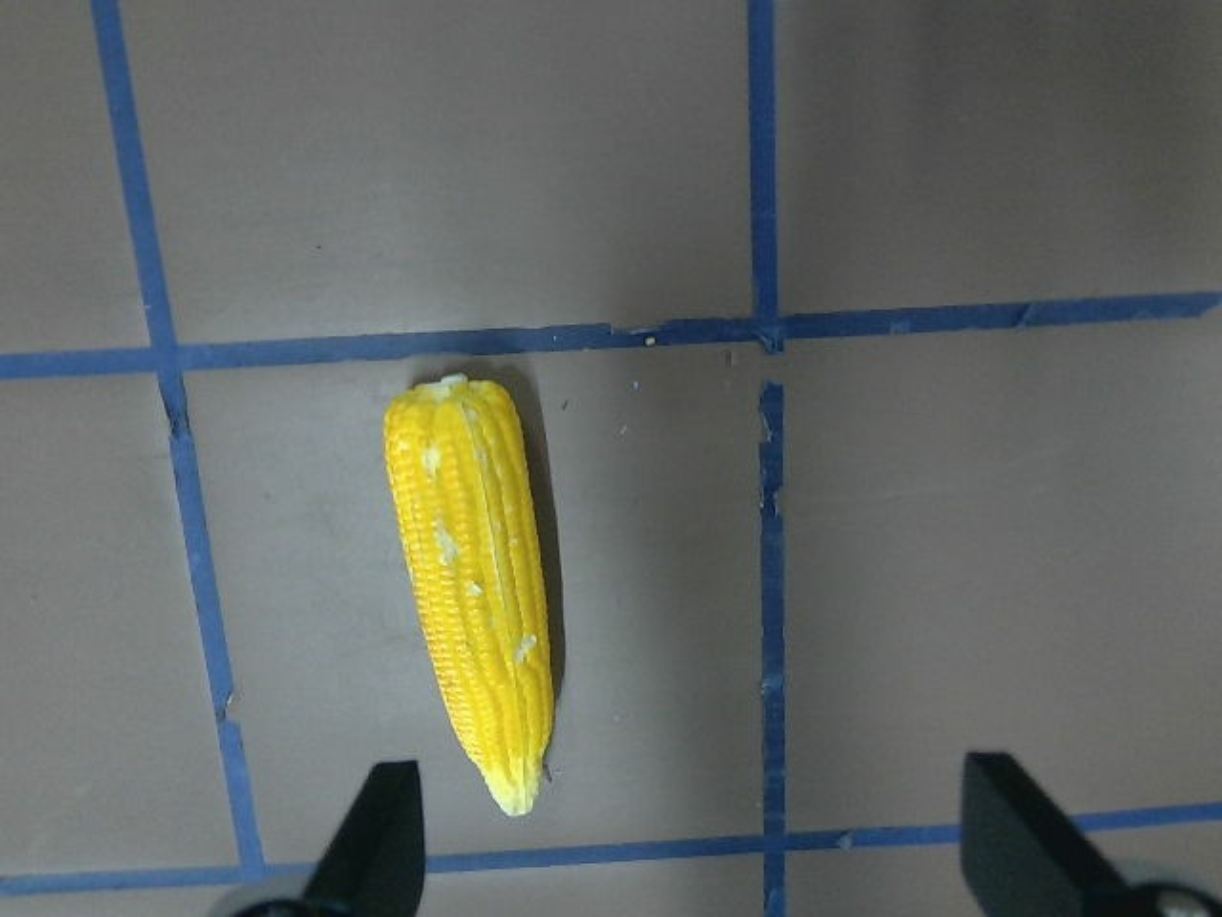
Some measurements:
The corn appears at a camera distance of 311 millimeters.
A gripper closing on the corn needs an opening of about 47 millimeters.
